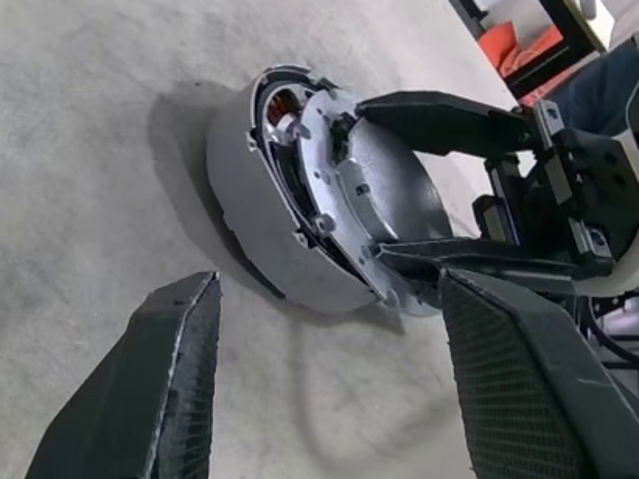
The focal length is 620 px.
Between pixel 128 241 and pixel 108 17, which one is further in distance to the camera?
pixel 108 17

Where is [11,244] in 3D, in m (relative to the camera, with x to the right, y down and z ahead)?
(-0.066, 0.001, 0.126)

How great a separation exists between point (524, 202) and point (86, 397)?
8.57 inches

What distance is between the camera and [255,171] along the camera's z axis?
18.4 centimetres

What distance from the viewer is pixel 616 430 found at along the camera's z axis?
0.06 m

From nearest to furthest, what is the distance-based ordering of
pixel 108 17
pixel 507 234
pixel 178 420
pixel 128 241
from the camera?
pixel 178 420
pixel 128 241
pixel 108 17
pixel 507 234

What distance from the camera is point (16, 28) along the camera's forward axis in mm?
160

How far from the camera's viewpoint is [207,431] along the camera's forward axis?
0.354 feet

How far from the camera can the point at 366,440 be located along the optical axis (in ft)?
0.61

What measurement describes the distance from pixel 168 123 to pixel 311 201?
51mm

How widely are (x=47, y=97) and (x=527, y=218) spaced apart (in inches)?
7.31

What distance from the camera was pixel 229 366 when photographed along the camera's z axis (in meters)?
0.16

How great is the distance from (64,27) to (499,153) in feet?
0.60

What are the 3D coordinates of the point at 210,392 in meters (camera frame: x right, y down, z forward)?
(-0.021, 0.029, 0.116)

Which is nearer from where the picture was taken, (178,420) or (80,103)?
(178,420)

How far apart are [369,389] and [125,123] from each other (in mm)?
113

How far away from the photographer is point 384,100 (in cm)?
23.9

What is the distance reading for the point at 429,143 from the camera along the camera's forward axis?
0.848 feet

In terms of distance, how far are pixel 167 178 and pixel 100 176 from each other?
0.89 inches

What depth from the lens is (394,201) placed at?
21.8 centimetres

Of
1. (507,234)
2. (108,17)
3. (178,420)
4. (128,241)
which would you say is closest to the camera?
(178,420)

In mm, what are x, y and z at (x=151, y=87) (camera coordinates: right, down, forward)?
(-53, -48, 190)

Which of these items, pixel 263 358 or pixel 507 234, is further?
pixel 507 234
